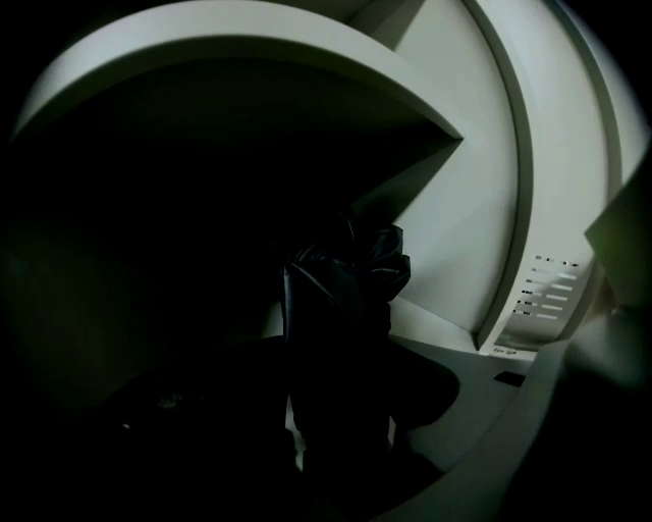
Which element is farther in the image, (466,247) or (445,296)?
(445,296)

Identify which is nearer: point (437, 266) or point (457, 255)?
point (457, 255)

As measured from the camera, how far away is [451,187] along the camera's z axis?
11.1cm

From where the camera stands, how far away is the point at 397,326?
0.520 ft

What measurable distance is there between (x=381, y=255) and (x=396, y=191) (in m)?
0.094

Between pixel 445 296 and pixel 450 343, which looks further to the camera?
pixel 445 296

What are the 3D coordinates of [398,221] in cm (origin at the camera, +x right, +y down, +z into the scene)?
(8.6, -4.7, 17.5)

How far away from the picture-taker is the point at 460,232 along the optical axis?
0.384 ft

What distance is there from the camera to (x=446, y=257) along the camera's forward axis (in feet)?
0.444

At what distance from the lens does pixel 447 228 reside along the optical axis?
127 millimetres

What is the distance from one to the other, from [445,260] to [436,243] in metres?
0.021

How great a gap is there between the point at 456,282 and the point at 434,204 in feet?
0.274

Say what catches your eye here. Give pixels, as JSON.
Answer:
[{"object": "umbrella", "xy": [346, 274]}]

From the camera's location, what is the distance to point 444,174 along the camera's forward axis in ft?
0.370

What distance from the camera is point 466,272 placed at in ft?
0.395

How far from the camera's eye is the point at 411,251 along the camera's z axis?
0.172m

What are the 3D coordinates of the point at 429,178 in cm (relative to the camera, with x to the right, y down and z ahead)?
(10.1, -8.1, 12.7)

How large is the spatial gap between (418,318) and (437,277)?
0.053m
